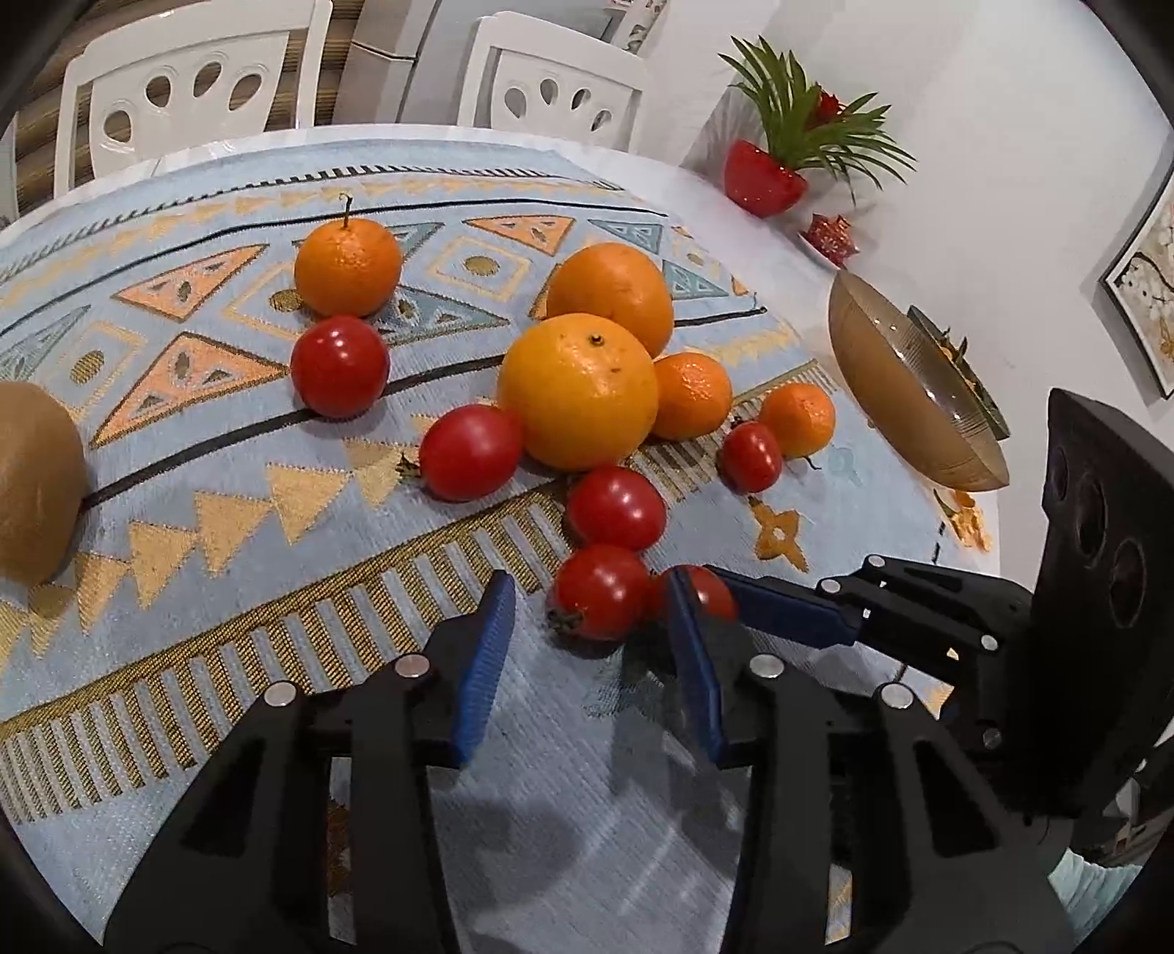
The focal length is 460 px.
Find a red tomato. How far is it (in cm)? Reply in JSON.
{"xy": [470, 452], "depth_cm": 12.5}
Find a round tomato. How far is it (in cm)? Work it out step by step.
Position in the image: (613, 505)
Endpoints: (568, 499), (666, 515)
Apparent size = √((666 - 568)² + (515 - 499)²) = 99 px
Physical size ≈ 3.2 cm
Depth = focal length · physical size / apparent size = 460 · 3.2 / 99 = 14.9 cm
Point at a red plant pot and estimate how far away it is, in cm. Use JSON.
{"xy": [760, 183], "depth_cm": 62.1}
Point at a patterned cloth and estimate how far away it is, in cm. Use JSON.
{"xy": [254, 544], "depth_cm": 10.2}
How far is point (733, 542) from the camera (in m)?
0.178
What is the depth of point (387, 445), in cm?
13.9
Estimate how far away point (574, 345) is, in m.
0.135
